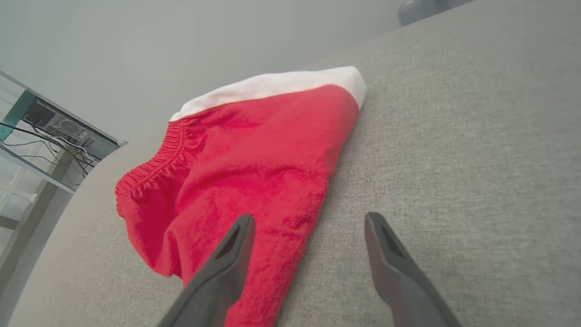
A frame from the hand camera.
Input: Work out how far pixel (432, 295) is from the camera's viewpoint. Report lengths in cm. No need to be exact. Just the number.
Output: 7
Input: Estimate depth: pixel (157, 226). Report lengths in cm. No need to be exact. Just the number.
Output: 19
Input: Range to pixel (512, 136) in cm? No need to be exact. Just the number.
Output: 12
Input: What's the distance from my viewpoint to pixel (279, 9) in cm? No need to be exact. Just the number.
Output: 49
